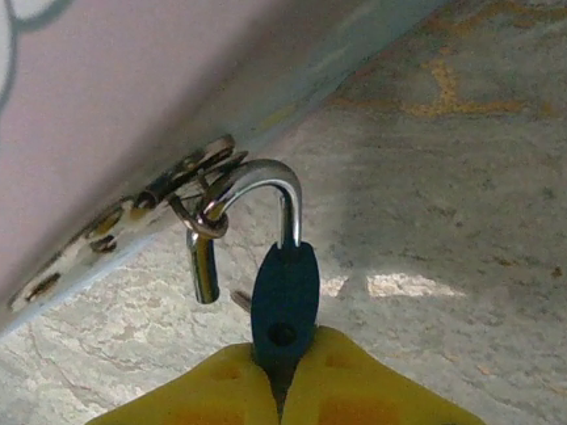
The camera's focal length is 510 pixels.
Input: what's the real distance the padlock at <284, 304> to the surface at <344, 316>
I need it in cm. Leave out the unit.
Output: 3.9
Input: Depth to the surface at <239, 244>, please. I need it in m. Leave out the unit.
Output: 0.130
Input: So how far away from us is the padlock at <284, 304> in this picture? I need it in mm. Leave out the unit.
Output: 88
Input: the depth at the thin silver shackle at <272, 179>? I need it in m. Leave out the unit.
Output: 0.085
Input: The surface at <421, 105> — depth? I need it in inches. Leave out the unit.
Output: 3.8
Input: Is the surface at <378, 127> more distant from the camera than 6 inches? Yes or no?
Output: No
